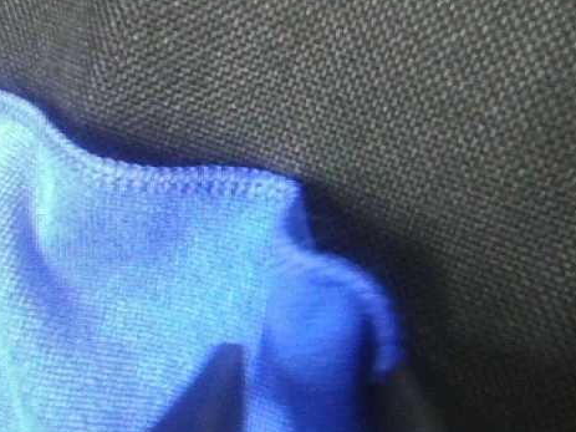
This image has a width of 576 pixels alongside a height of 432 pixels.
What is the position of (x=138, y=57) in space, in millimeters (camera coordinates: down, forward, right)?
(-31, 124, -29)

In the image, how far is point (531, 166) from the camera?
0.099 meters

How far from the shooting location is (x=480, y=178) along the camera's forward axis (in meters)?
0.102

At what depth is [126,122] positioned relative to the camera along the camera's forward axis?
0.414 feet

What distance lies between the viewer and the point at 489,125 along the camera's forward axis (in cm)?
10.1

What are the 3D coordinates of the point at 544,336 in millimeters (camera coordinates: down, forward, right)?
(20, 100, 41)

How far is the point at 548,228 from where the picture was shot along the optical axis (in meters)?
0.099

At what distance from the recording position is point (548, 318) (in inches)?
3.91

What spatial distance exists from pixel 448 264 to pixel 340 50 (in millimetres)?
42

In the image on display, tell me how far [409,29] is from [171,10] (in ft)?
0.151

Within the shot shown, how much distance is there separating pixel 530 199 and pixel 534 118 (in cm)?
1.3

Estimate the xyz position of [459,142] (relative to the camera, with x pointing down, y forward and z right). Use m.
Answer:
(-0.012, 0.103, 0.029)

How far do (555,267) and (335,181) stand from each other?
0.129ft

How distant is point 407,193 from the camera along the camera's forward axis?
0.349ft

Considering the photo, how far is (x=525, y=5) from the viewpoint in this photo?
98mm

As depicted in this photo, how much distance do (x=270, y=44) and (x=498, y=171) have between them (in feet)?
0.153

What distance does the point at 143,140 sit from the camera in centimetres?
12.5
